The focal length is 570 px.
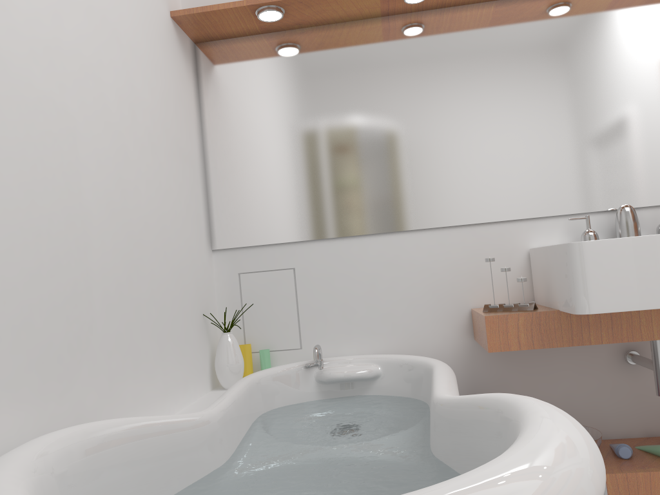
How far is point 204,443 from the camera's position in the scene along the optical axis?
141cm

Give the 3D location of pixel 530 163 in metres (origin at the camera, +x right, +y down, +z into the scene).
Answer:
(0.79, -0.33, 2.25)

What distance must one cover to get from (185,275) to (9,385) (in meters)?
0.98

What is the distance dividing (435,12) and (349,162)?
70 centimetres

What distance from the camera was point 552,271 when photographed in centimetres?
193

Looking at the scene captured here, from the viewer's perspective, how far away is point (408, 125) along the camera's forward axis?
7.60 feet

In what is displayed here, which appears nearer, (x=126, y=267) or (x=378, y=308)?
(x=126, y=267)

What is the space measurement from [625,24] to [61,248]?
2.18m

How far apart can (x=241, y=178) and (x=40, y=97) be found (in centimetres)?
113

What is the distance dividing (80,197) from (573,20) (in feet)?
6.38

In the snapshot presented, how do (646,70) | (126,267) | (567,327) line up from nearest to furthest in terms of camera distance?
(126,267), (567,327), (646,70)

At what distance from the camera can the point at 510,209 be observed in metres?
2.26

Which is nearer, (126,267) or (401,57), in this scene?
(126,267)

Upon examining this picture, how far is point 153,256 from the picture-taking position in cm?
181

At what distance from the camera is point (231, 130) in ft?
7.88

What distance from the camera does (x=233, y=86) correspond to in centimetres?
241

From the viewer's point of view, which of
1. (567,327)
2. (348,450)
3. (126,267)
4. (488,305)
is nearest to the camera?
(348,450)

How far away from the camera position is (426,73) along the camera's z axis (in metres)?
2.31

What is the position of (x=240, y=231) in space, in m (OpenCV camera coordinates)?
(-0.37, -0.07, 2.38)

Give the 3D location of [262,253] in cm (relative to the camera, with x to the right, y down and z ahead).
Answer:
(-28, 3, 238)

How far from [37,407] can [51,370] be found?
0.29ft

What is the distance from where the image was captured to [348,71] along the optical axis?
235 centimetres

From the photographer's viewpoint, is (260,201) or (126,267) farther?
(260,201)
